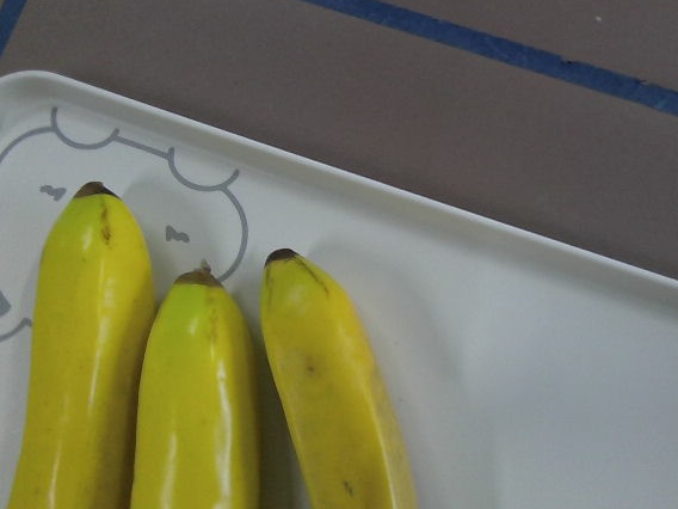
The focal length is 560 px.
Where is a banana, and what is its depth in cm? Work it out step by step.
Position in the image: (332, 394)
Endpoints: (279, 398), (378, 369)
Size in the image = sqrt((378 - 279)**2 + (398 - 369)**2) = 103 px
True size ~ 3.4 cm
Distance from the camera = focal length * true size / size in the image = 560 * 3.4 / 103 = 18.5 cm
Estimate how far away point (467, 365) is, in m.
0.211
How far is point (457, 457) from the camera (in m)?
0.206
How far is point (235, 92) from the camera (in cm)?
23.3
